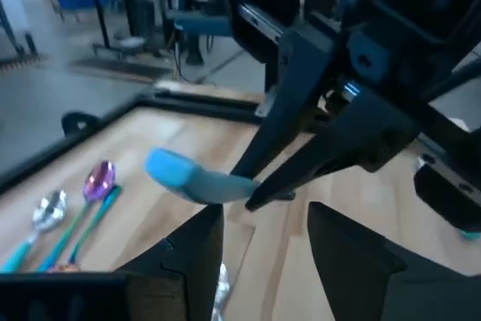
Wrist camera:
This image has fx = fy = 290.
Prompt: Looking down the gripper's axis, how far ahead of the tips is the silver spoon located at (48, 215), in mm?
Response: about 223 millimetres

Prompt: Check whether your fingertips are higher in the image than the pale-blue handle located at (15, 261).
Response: yes

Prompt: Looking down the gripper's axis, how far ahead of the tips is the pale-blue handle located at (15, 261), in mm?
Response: about 156 millimetres

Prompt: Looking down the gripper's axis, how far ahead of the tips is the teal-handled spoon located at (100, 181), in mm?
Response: about 281 millimetres

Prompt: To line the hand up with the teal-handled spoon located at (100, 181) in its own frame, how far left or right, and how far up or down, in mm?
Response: 212 millimetres to the left, 110 millimetres down

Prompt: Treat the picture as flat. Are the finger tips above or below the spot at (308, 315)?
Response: above

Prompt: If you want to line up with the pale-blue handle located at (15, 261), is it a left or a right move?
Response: left

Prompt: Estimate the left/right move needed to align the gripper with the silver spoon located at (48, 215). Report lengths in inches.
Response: 10.1 inches to the left

